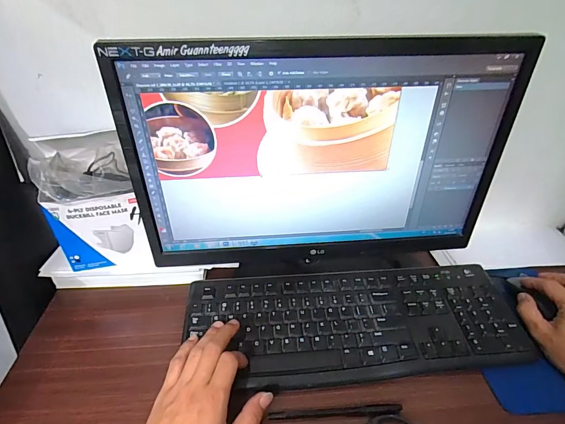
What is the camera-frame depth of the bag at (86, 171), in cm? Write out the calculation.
Edges: (29, 175), (125, 160)
Real size across the line of sight ≈ 12.3 cm
Size in the image = sqrt((125 - 29)^2 + (175 - 160)^2) = 97 px
Focal length ≈ 330 px
Distance = focal length * real size / size in the image = 330 * 12.3 / 97 = 41.8 cm
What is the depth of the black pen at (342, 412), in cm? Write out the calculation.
Edges: (266, 418), (402, 409)
Real size across the line of sight ≈ 15.0 cm
Size in the image = sqrt((402 - 266)^2 + (418 - 409)^2) = 136 px
Distance = focal length * real size / size in the image = 330 * 15.0 / 136 = 36.4 cm
